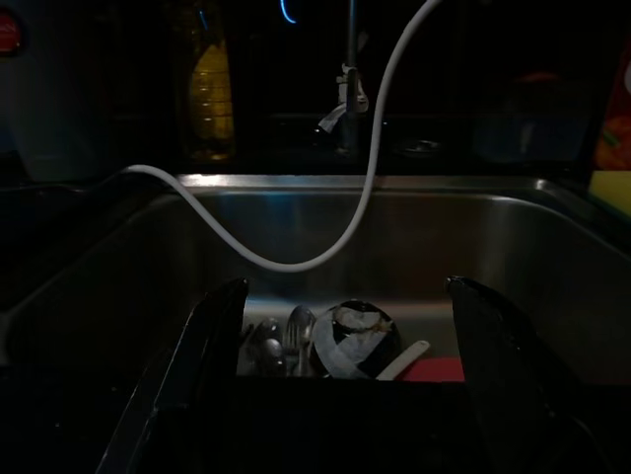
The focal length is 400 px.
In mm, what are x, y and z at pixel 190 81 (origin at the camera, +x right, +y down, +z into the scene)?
(-174, -204, 549)

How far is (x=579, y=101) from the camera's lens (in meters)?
0.51

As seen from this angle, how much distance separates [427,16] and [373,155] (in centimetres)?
16.7

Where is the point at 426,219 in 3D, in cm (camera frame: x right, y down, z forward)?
(15.0, -1.3, 54.1)

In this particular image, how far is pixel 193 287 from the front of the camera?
55.3 cm

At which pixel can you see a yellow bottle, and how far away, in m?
(212, 89), 0.548 m

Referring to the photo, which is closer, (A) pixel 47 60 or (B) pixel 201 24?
(A) pixel 47 60

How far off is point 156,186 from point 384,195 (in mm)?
299

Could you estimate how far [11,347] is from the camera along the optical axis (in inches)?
10.17

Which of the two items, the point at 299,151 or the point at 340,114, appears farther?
the point at 299,151

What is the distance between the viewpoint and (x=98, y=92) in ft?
1.47

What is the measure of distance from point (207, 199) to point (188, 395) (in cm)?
49.0

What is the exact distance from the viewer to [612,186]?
1.246ft

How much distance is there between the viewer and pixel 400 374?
0.47 m

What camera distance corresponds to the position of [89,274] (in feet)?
1.20

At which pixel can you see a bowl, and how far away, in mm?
[359, 336], 478 mm

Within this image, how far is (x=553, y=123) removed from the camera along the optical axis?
0.53m

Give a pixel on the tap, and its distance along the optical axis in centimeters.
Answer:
(345,89), 53.1 centimeters

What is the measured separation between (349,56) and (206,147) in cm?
23.5
